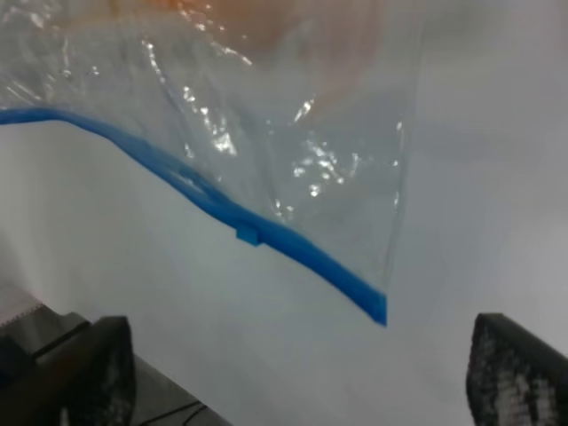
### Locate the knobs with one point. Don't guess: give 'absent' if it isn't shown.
absent

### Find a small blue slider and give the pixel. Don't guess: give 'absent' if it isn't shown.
(249, 234)

